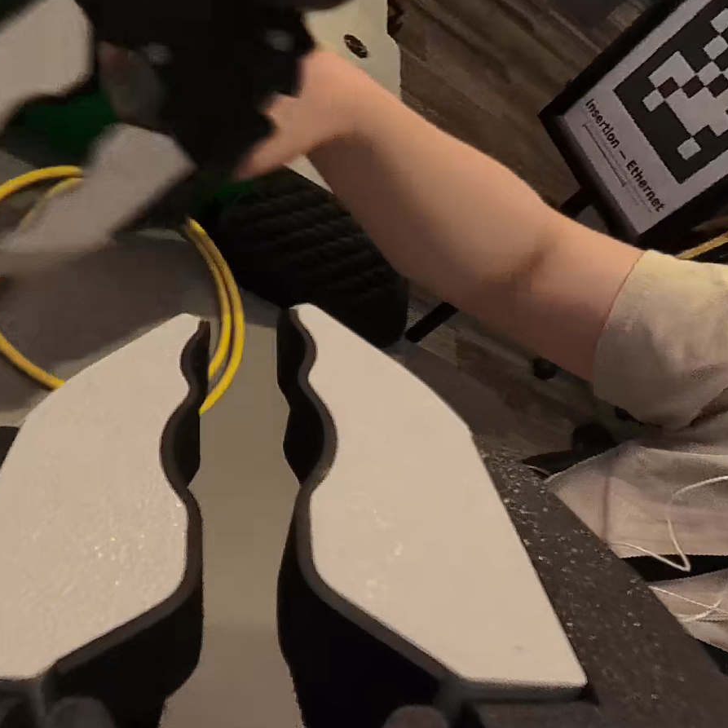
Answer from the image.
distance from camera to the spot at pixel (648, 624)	75 mm.
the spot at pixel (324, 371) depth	108 mm.
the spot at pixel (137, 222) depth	234 mm.
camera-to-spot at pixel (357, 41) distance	736 mm.
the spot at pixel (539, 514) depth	87 mm.
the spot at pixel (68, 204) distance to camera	226 mm.
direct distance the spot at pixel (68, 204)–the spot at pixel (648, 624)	222 mm.
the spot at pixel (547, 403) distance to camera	2082 mm.
